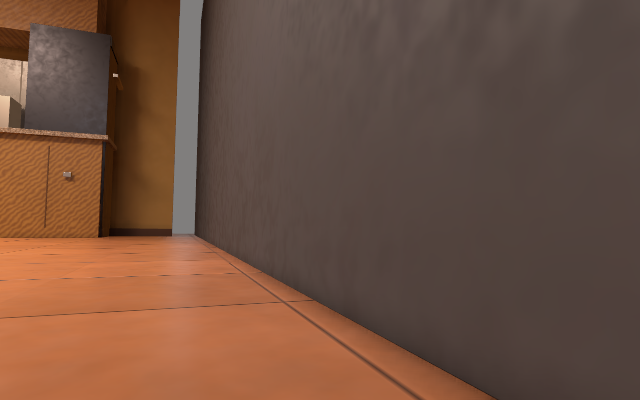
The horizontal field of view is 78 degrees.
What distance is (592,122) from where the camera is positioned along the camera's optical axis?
8.49 inches

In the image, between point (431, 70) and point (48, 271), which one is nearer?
point (431, 70)

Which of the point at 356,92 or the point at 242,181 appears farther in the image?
the point at 242,181

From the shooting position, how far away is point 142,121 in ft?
13.471

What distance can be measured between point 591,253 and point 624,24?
0.391ft

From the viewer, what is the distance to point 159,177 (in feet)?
13.549

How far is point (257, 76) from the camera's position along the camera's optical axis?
45.99 inches

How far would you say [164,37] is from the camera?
4229mm

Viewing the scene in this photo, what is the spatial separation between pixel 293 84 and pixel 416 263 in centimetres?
53.2

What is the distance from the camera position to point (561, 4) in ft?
0.773

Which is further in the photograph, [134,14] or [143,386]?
[134,14]

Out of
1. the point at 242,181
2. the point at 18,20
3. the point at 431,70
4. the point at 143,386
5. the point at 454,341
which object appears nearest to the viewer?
the point at 143,386

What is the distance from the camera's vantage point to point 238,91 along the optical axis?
60.72 inches

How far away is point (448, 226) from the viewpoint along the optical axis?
1.073 ft

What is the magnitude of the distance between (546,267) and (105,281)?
2.741ft

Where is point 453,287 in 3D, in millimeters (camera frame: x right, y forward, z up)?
(107, 319, -70)

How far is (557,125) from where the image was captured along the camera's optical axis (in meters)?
0.236

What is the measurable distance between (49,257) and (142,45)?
3.420 metres

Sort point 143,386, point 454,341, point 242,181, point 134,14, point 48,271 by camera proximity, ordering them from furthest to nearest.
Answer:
point 134,14
point 242,181
point 48,271
point 454,341
point 143,386

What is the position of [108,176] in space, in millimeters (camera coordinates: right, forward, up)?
(-2006, 3761, 223)

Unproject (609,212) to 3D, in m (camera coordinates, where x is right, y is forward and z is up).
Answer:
(0.150, 0.206, -0.006)

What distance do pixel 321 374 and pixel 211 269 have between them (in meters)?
0.807

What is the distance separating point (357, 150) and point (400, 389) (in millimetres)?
289
